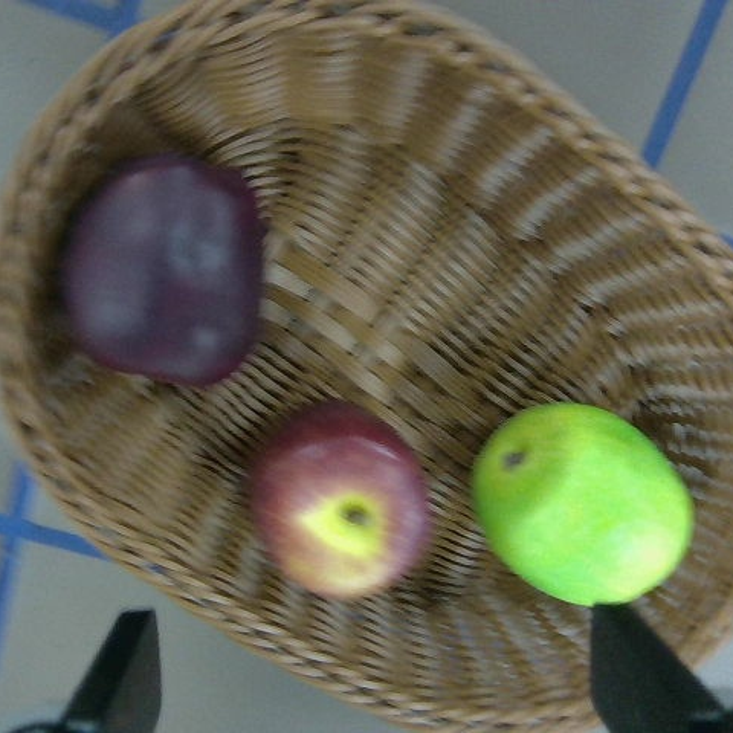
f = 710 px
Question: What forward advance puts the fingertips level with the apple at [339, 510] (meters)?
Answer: Roughly 0.120 meters.

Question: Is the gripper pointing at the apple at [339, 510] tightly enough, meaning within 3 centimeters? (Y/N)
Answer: Y.

